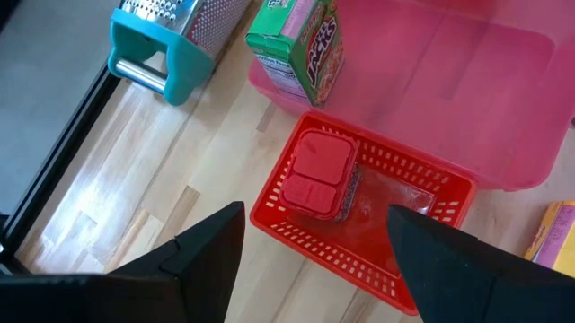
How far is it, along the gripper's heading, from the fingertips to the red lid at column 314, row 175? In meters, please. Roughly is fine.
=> About 0.11 meters
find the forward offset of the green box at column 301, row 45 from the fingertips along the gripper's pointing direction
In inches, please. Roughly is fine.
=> About 6 inches
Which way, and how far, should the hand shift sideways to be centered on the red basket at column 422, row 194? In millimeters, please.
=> 114 millimeters right
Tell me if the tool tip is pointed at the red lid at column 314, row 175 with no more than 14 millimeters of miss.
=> No
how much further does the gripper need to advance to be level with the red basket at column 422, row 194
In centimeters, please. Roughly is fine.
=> About 15 centimeters
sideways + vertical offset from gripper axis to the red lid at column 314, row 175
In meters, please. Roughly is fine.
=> 0.01 meters right / 0.03 meters down
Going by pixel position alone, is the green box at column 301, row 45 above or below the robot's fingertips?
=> Above
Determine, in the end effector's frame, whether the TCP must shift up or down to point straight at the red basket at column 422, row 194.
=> Down
